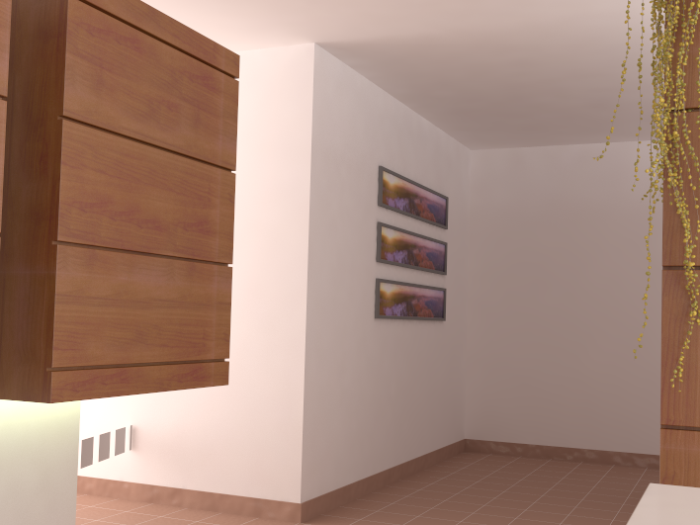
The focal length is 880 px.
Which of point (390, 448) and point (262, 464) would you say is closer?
point (262, 464)

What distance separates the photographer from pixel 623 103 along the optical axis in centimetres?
571

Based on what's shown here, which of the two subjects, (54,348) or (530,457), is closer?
(54,348)

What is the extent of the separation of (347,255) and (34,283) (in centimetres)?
279

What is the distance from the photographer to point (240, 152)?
4766 millimetres

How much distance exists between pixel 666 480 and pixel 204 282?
1.59 m

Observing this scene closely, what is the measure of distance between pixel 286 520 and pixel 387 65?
8.40 ft

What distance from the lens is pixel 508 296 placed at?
23.5 ft

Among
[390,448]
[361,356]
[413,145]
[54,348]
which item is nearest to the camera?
[54,348]

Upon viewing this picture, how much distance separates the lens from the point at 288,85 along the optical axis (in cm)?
468

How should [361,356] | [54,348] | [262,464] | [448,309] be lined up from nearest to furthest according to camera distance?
[54,348] < [262,464] < [361,356] < [448,309]

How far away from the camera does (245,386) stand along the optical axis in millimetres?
4651

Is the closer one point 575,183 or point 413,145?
point 413,145

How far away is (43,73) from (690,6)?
5.58ft

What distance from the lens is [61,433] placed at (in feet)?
9.44

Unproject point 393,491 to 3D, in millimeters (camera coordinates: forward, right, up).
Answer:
(5366, 270, -1410)

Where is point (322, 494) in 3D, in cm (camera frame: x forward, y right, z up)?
(471, -15, -126)

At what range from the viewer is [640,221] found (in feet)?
22.3

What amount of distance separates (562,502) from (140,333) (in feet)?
11.1

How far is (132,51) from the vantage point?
8.67 feet

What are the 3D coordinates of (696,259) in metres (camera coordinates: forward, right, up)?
(2.20, 0.87, 0.01)

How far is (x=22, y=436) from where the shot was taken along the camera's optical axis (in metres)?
2.72

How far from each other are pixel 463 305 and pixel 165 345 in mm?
4634
